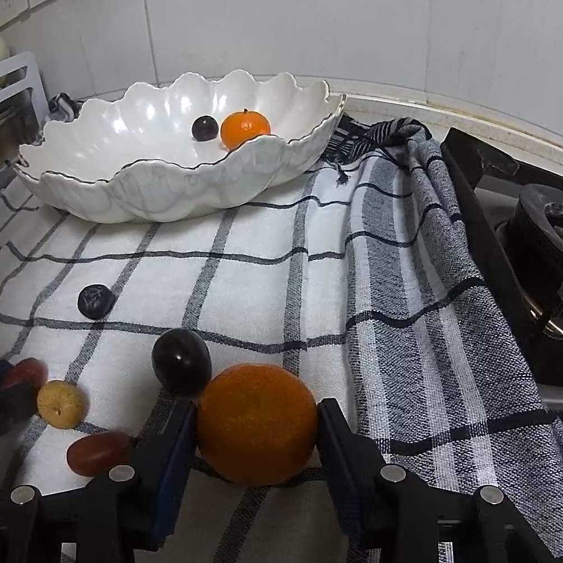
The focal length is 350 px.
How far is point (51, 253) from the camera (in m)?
0.23
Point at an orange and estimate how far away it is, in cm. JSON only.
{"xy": [255, 410], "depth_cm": 10.6}
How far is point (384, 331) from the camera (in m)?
0.15
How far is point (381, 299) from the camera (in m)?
0.16
